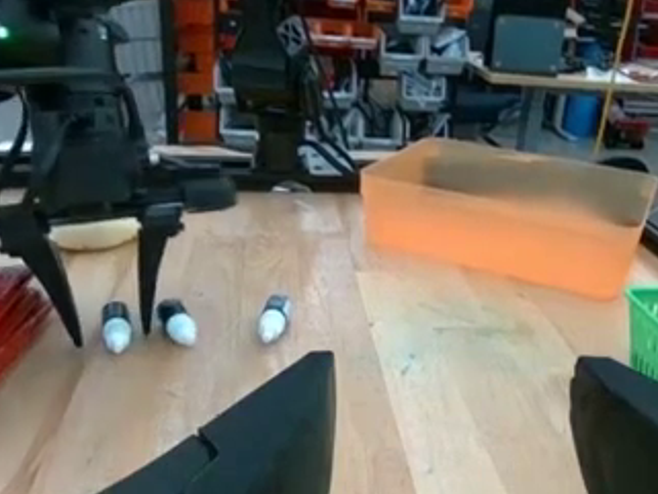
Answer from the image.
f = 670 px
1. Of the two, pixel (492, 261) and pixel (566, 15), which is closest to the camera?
pixel (492, 261)
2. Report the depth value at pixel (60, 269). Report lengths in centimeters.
42.8 cm
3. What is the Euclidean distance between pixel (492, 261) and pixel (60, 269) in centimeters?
34.4 cm
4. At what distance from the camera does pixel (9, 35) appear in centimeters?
37.0 cm
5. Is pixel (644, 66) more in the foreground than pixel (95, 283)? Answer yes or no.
no
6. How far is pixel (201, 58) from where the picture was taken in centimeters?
259.3 cm
